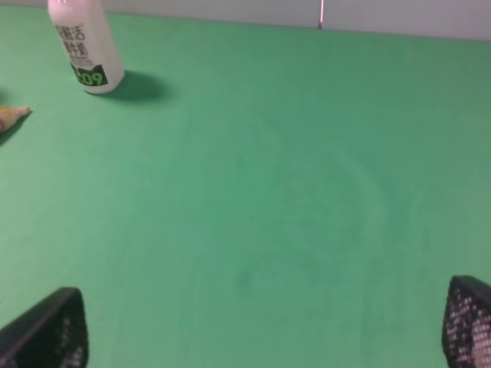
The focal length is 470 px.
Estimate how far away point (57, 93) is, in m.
0.595
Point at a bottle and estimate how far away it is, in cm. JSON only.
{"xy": [79, 19], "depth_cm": 50.7}
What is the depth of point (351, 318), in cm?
37.8
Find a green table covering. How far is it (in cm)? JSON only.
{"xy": [271, 202], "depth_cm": 46.1}
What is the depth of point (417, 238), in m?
0.426
